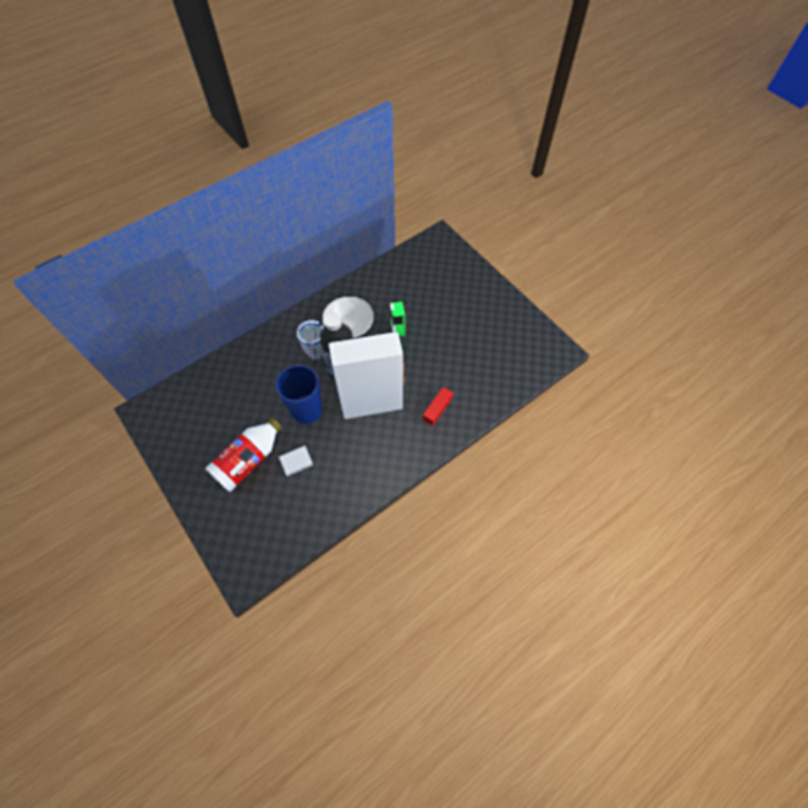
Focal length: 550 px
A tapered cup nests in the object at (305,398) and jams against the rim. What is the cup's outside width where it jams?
7.6 centimeters

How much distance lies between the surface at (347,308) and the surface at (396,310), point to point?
14.4 centimeters

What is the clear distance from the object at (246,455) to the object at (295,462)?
2.0 centimeters

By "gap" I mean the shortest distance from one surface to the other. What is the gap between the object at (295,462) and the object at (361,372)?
10.0 centimeters

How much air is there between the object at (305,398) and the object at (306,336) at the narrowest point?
7.7 centimeters

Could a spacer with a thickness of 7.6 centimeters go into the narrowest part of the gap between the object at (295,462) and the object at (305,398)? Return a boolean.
false

